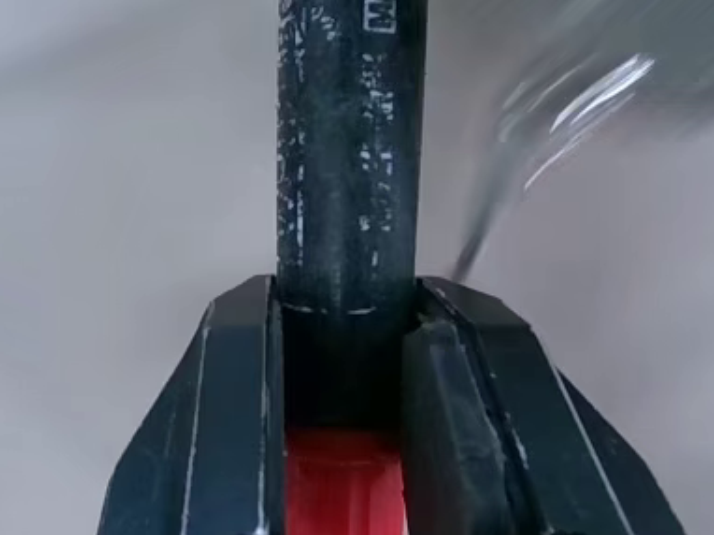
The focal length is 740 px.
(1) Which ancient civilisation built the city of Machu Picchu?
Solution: The Inca
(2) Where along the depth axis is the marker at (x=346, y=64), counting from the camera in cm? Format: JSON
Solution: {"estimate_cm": 8.3}
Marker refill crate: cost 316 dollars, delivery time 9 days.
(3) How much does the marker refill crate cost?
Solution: 316 dollars
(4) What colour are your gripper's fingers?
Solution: Black or very dark grey
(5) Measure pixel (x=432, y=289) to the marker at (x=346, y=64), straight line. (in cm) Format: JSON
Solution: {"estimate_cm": 2.9}
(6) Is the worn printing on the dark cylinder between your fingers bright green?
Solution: No, it's whitish.
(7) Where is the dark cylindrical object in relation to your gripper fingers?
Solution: The dark cylinder is between your two gripper fingers.
